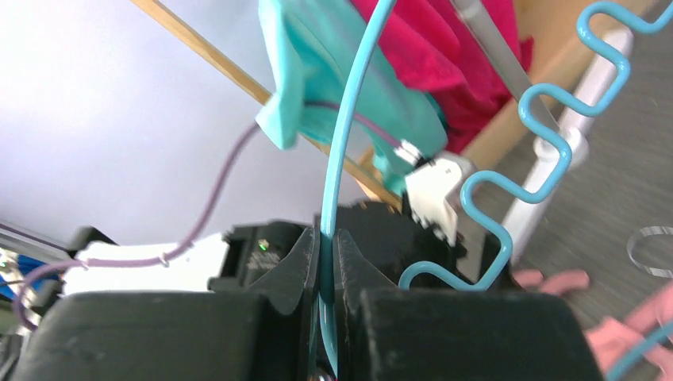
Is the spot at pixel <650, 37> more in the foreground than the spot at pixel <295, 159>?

yes

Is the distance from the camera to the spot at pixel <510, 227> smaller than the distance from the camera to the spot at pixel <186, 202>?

yes

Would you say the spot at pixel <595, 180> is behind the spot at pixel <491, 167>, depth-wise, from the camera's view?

no

